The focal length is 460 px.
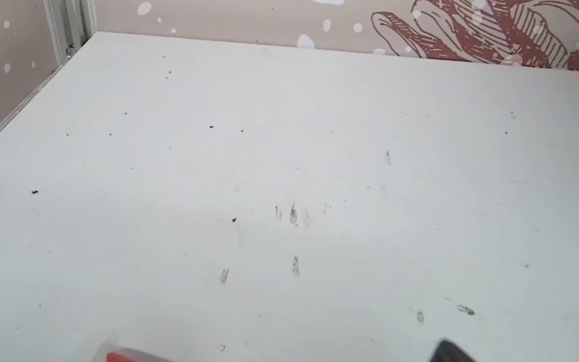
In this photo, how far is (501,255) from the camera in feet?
0.969

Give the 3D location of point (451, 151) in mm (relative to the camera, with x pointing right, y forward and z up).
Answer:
(110, 359, 23)

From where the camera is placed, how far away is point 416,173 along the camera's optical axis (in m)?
0.339

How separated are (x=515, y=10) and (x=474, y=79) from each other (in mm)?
90

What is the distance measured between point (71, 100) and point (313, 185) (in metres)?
0.218

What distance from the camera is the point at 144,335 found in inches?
9.15

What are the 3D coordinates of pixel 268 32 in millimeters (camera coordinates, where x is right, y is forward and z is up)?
(-24, 494, 153)

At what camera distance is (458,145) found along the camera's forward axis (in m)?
0.365

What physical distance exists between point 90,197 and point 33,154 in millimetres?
69

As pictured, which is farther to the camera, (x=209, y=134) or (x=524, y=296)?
(x=209, y=134)

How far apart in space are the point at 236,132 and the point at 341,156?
0.257 feet

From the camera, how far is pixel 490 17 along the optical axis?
0.473 m

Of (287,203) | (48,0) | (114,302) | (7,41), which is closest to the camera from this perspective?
(114,302)

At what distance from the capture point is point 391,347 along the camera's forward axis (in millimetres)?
247

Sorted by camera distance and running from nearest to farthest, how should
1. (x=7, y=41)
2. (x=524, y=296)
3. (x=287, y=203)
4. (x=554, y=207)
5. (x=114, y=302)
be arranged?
(x=114, y=302) < (x=524, y=296) < (x=287, y=203) < (x=554, y=207) < (x=7, y=41)

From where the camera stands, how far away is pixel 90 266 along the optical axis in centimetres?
25.5

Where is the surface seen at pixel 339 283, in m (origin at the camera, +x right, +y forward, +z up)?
(0.024, 0.268, -0.048)

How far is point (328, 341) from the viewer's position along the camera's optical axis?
0.244 metres

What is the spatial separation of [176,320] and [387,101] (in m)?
0.247

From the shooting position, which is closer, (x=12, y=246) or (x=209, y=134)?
(x=12, y=246)

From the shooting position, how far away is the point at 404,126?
37.7 cm

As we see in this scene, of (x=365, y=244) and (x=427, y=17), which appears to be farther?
(x=427, y=17)

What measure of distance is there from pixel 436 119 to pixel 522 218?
9.9cm
